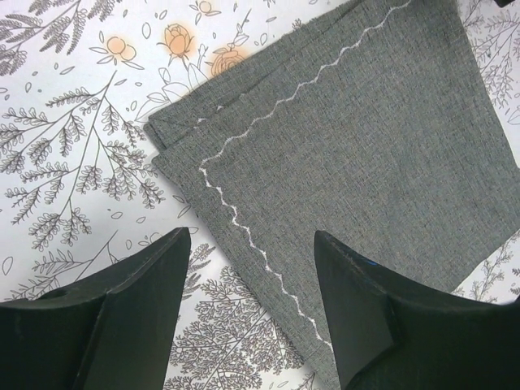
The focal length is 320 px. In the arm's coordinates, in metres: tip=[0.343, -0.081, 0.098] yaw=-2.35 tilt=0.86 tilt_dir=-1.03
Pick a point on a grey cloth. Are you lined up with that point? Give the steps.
Grey cloth: at (387, 156)
Where the gripper would land if lowered vertically: (220, 217)
Error right in the picture ≈ 0.135 m
Error up in the picture ≈ 0.047 m
Picture right, in the arm's axes = (cos(yaw), sin(yaw)) = (cos(-2.35), sin(-2.35)) = (-0.703, -0.711)
Picture up, in the arm's axes = (-sin(yaw), cos(yaw)) = (0.711, -0.703)
Move = error right × picture right + error up × picture up = 0.135 × (-0.703, -0.711) + 0.047 × (0.711, -0.703) = (-0.061, -0.129) m
Goal = tip + move = (0.343, -0.081) + (-0.061, -0.129) = (0.282, -0.210) m
Length of the move = √((-0.061)² + (-0.129)²) = 0.143 m
Lined up (within 0.02 m)? 0.143 ≥ 0.02, so no
